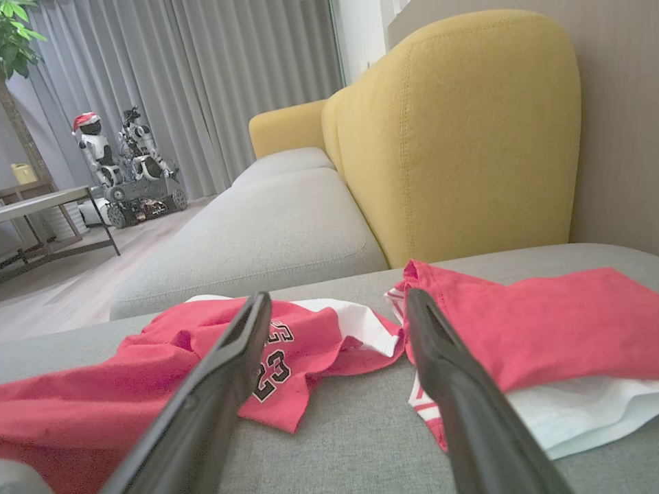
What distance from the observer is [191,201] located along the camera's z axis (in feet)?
12.31

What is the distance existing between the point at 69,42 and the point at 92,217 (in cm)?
164.3

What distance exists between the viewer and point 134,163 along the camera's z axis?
10.641 ft

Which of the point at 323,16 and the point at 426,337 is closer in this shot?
the point at 426,337

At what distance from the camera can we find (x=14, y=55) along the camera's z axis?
2.56 m

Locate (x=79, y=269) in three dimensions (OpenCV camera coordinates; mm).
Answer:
(-1564, 140, 2102)

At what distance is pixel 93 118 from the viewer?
3267 millimetres

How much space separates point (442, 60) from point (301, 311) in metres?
0.41

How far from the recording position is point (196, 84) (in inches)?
136.63

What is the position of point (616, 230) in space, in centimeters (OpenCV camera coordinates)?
(44.1, -2.7, 50.8)

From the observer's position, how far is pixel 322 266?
0.63 m

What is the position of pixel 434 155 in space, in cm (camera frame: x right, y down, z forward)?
(15.8, -13.7, 51.7)

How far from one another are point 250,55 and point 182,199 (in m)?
1.54

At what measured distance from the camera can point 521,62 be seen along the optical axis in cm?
48.0

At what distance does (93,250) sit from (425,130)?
2.55 metres

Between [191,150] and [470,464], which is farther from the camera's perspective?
[191,150]

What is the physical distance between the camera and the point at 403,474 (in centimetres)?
18.4

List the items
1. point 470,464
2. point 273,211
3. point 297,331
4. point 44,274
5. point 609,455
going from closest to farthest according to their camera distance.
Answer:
point 470,464 < point 609,455 < point 297,331 < point 273,211 < point 44,274

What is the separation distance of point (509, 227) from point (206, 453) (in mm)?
598

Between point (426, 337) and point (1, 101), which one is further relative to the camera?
point (1, 101)

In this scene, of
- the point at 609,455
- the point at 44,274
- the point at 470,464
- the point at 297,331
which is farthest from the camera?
the point at 44,274

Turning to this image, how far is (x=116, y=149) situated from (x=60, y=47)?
1021 millimetres

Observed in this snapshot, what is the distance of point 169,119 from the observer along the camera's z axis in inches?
139.51
